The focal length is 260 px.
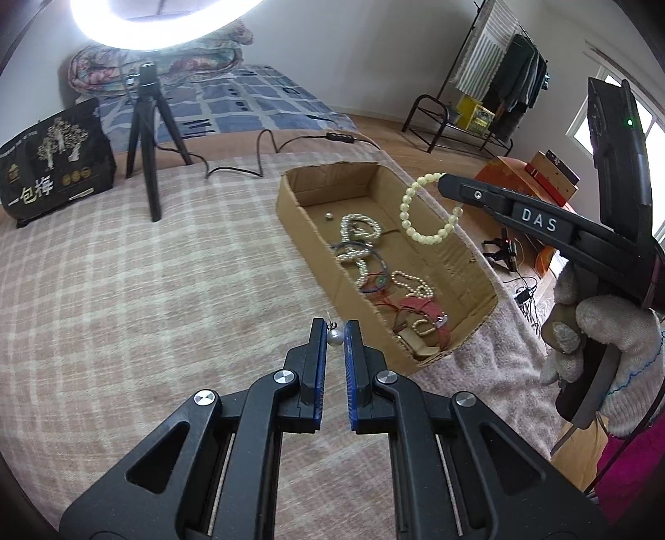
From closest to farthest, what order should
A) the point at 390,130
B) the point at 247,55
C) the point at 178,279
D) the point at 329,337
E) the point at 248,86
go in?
the point at 329,337 → the point at 178,279 → the point at 248,86 → the point at 247,55 → the point at 390,130

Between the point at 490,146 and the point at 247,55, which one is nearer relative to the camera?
the point at 247,55

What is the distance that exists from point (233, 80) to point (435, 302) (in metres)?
1.05

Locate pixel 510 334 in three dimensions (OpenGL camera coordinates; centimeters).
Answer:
(26.8, -10.9, -30.9)

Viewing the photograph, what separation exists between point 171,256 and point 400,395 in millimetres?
266

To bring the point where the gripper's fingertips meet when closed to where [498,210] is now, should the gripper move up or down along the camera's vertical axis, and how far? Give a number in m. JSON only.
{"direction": "up", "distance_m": 0.062}

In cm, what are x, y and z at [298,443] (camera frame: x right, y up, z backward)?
(-2.8, -14.7, -16.9)

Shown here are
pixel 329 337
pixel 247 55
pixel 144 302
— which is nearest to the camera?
pixel 329 337

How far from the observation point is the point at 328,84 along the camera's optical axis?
1420 millimetres

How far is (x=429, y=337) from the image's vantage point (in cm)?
26.1

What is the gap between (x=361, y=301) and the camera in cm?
20.9

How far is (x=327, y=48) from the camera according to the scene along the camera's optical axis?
3.876ft

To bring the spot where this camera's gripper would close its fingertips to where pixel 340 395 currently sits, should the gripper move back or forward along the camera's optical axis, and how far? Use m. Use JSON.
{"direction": "forward", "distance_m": 0.075}

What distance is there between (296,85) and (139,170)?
833mm

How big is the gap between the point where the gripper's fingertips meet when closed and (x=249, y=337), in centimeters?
11.9

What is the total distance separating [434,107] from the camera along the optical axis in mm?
1696

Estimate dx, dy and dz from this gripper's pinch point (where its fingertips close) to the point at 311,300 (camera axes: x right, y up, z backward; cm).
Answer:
(-2.2, -0.4, -12.8)

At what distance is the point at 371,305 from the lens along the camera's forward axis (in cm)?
19.8

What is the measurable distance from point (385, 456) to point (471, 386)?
0.13m

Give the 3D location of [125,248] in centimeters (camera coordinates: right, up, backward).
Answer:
(-24.1, 1.6, -22.4)

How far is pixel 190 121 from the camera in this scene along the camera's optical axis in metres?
0.48

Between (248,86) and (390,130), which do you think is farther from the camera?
(390,130)

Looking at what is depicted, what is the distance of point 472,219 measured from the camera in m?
1.19

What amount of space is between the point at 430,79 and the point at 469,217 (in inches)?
54.71

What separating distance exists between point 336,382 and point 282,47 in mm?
1635

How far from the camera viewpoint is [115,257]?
0.700 feet

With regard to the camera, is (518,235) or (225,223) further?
(518,235)
